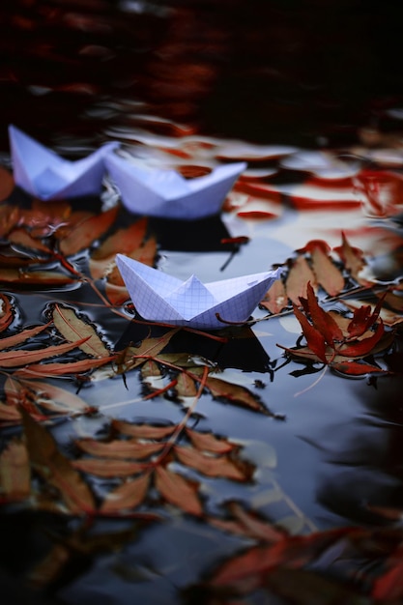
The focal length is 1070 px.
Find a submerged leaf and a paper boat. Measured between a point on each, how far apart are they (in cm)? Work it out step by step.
Submerged leaf: at (55, 467), depth: about 56.8 cm
Paper boat: at (191, 295), depth: about 69.0 cm
Gap across the image: about 11.6 cm
Depth gap = 69.0 - 56.8 = 12.2 cm
Total distance = sqrt(gap across the image^2 + depth gap^2) = sqrt(11.6^2 + 12.2^2) = 16.8 cm
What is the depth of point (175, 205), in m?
0.872
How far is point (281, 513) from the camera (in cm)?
56.7
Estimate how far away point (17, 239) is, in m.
0.824
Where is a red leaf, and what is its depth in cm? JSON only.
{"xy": [323, 319], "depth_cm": 68.2}
